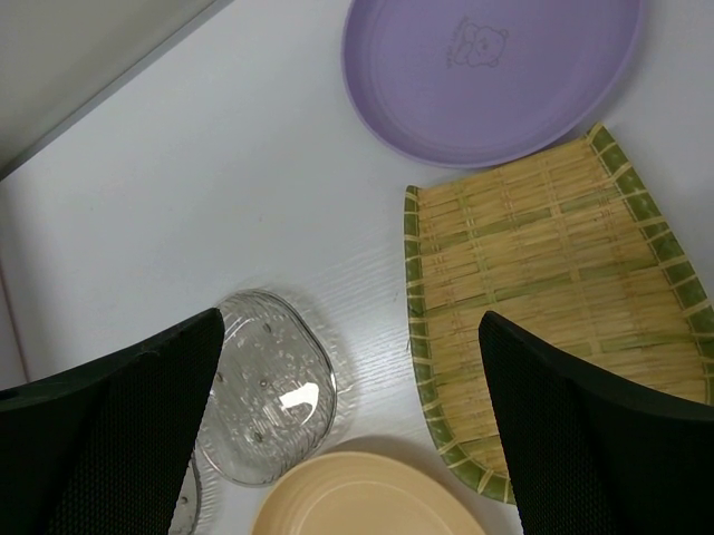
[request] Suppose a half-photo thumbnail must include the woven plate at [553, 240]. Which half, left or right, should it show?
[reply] Right.
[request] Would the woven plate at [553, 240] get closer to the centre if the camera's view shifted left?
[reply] No.
